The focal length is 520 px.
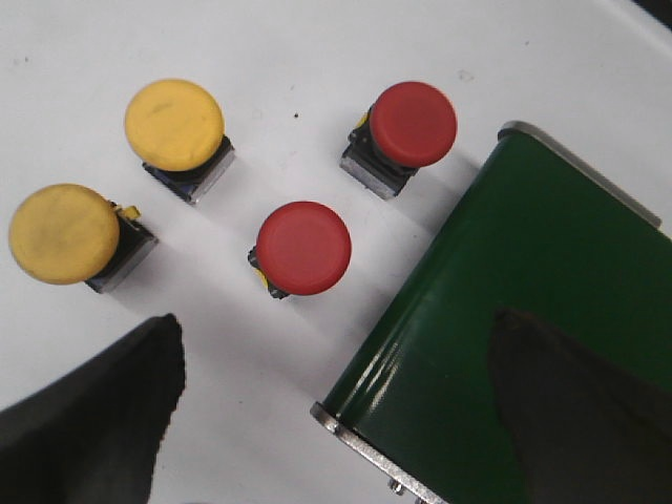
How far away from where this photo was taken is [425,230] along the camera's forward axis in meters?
0.291

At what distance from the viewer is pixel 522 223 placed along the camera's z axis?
229mm

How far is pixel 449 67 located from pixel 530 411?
9.83 inches

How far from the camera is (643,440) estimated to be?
6.5cm

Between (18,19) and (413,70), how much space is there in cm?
21.5

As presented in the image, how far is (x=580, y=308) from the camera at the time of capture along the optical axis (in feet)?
0.747

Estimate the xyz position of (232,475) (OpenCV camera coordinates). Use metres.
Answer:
(-0.052, 0.122, 0.260)

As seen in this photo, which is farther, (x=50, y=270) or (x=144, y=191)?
(x=144, y=191)

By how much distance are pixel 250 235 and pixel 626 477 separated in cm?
22.7

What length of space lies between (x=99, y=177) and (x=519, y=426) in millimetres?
238

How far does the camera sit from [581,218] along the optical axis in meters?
0.233

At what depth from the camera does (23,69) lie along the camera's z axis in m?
0.271

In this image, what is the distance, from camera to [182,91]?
0.684ft

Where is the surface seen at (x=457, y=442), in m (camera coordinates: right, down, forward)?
(0.049, 0.085, 0.210)

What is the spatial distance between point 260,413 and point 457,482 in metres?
0.104

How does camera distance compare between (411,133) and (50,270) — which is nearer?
(50,270)

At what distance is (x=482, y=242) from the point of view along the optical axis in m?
0.225

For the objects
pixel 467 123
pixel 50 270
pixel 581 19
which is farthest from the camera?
pixel 581 19

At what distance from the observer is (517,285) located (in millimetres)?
224

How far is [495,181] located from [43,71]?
0.235 m

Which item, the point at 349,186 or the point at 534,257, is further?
the point at 349,186

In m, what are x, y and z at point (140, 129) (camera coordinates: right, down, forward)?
(-0.077, -0.040, 0.204)

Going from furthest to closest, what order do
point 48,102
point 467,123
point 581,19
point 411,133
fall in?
point 581,19
point 467,123
point 48,102
point 411,133
